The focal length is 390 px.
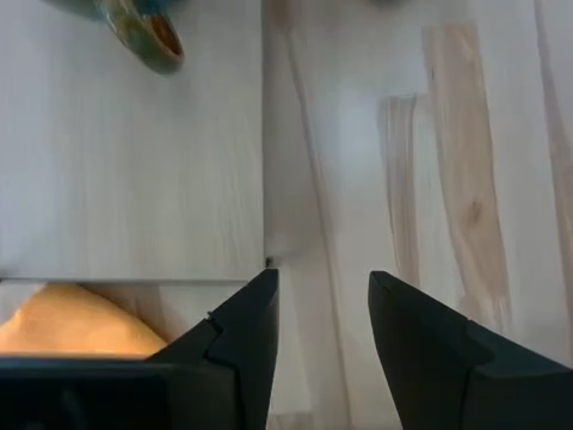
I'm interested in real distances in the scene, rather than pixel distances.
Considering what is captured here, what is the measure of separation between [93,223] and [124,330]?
9.3 cm

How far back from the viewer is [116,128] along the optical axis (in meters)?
0.28

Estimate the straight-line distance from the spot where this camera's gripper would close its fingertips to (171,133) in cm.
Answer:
20.2

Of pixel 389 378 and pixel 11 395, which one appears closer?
pixel 11 395

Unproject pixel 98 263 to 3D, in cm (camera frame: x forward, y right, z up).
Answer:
(28.3, -13.7, -3.5)

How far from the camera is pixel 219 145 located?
0.885 feet

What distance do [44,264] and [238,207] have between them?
15.1 cm

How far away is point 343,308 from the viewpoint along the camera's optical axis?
0.32 metres

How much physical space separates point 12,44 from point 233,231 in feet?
0.68

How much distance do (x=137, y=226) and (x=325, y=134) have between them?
15.9 cm

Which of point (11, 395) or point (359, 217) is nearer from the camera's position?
point (11, 395)

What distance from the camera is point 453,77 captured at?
30.0cm

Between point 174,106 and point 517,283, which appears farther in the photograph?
point 517,283

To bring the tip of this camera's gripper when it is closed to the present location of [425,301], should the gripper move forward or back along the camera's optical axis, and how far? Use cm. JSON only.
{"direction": "back", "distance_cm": 2.6}

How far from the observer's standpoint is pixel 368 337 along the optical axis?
0.32 meters

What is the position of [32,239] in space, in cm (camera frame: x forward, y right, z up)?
(28.3, -18.6, -1.8)

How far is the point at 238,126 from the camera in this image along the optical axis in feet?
0.88

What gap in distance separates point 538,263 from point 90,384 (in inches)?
13.80

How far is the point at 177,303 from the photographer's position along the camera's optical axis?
1.066 feet

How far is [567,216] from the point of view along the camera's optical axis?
11.90 inches

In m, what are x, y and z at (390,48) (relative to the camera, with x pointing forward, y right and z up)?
(0.302, 0.082, 0.130)

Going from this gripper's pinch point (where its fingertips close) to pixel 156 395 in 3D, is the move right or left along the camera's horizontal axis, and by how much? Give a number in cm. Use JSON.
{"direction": "left", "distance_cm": 2.3}

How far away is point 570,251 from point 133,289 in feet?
1.17

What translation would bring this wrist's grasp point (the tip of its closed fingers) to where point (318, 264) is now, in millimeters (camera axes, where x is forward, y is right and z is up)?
(207, 15, -20)

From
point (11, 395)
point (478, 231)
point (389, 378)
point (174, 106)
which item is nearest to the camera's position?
point (11, 395)

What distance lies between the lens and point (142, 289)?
0.32 m

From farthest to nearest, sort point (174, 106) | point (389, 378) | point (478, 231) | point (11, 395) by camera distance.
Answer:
point (478, 231) → point (174, 106) → point (389, 378) → point (11, 395)
